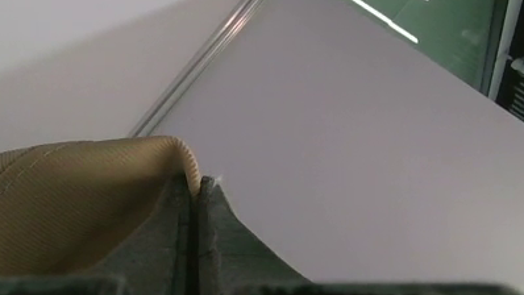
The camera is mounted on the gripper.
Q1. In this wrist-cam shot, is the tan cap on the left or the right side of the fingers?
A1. left

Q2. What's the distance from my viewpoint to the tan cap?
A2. about 13.9 centimeters

